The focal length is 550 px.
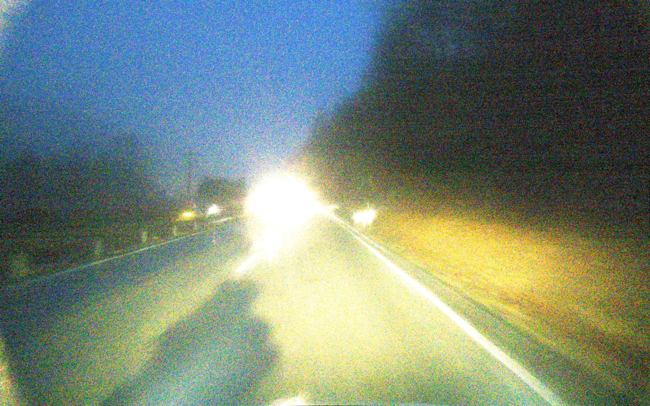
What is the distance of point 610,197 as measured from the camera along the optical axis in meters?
10.3

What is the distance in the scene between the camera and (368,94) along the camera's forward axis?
4602cm

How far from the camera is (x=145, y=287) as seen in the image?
9.52 metres

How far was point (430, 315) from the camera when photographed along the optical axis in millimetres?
7611

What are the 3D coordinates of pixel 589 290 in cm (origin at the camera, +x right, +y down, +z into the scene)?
(343, 114, 723)

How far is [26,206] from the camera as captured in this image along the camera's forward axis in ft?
135

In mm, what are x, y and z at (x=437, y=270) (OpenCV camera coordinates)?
(2293, 1440, 11659)

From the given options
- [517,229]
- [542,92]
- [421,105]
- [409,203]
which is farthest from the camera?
[409,203]

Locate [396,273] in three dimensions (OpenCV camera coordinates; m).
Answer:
(1.44, 1.53, 11.85)

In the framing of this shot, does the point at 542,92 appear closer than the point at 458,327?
No

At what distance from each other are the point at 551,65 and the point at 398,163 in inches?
945

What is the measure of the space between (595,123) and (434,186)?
1650cm

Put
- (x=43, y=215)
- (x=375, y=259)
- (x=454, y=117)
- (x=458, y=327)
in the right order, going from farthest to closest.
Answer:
(x=43, y=215) → (x=454, y=117) → (x=375, y=259) → (x=458, y=327)

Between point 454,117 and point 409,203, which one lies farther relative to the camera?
point 409,203

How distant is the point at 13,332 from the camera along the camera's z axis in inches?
244

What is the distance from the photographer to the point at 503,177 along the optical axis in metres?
19.7

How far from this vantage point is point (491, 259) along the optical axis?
1142 centimetres

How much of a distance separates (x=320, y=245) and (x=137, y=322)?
1248 cm

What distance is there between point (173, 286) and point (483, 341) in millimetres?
5647

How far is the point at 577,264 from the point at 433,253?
6.30 meters

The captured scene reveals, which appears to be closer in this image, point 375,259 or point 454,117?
point 375,259

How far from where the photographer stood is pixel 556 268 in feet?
28.4

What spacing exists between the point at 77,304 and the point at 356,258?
8.09m
